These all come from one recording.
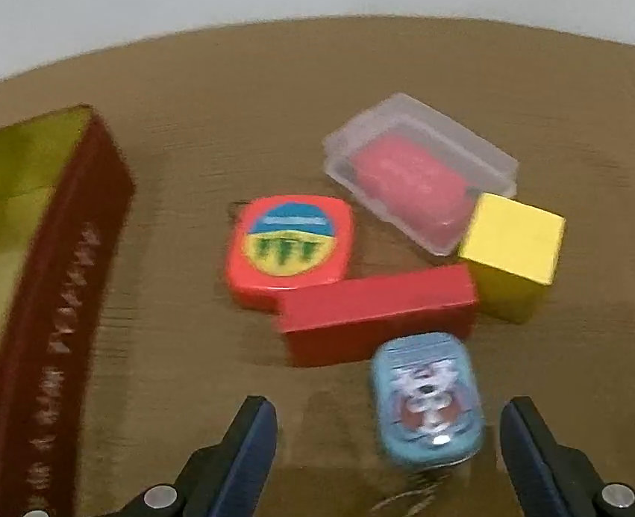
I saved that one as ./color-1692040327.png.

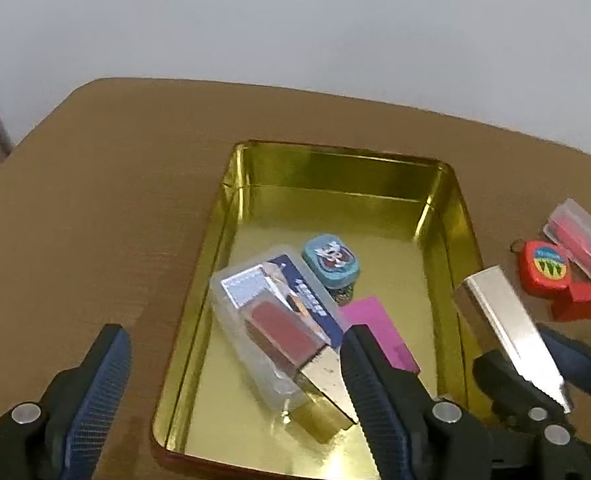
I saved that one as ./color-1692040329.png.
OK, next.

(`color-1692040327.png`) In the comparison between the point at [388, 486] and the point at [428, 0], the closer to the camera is the point at [388, 486].
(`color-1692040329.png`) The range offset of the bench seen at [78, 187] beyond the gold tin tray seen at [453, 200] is 5 centimetres.
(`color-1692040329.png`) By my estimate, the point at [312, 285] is 24 centimetres from the camera.
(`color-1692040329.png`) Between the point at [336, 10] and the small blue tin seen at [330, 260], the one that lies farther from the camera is the point at [336, 10].
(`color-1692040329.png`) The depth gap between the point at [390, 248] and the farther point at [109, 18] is 11 centimetres.
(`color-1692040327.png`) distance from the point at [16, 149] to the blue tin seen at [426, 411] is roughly 24 centimetres
